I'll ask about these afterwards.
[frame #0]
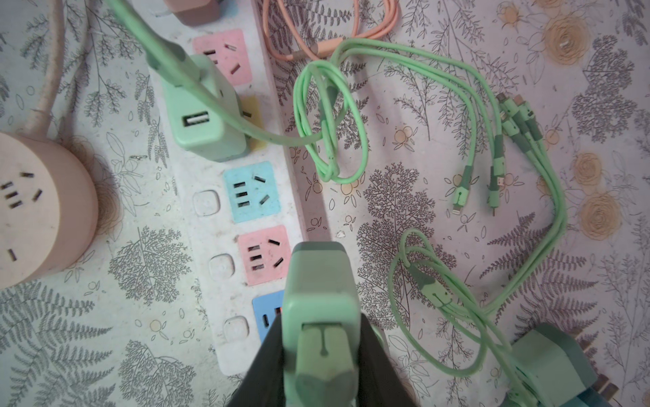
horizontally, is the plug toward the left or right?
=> left
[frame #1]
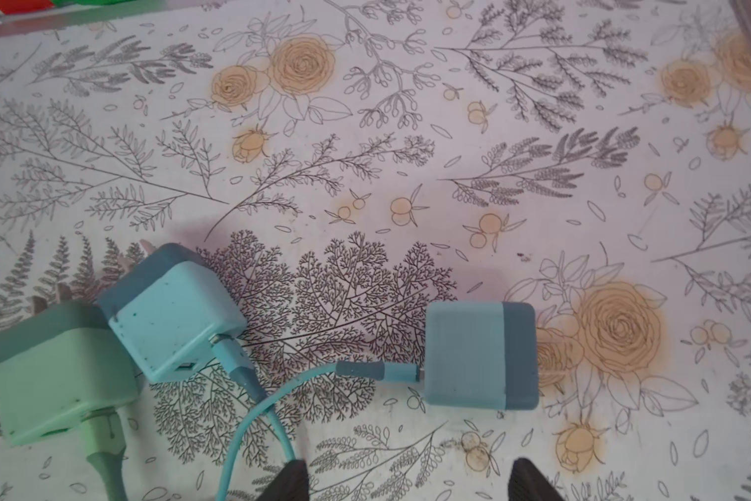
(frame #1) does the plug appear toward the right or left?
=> left
